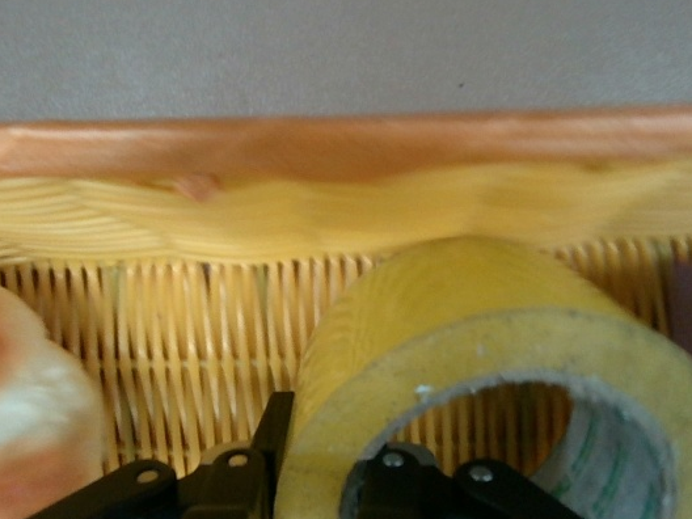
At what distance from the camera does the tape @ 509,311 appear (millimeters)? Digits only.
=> 104
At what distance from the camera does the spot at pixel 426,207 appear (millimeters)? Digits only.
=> 143
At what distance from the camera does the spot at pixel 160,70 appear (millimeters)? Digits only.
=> 158
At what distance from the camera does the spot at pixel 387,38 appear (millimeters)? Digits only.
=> 157
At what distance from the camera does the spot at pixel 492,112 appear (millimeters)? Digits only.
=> 163
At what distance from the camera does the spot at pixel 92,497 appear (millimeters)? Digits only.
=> 107
